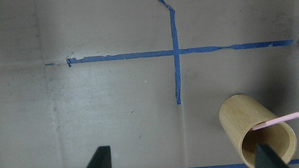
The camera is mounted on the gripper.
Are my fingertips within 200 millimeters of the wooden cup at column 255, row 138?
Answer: no
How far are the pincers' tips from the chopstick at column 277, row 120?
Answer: I'd put it at 8.5 inches.
